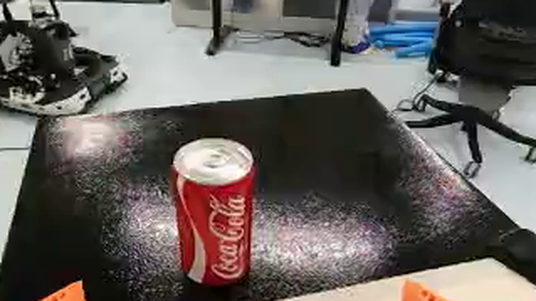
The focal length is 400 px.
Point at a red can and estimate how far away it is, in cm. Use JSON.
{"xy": [215, 226], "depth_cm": 27.7}
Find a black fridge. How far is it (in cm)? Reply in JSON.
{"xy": [341, 197], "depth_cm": 41.0}
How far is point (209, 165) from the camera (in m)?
0.272
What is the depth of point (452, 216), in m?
0.389
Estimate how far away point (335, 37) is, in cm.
267.8
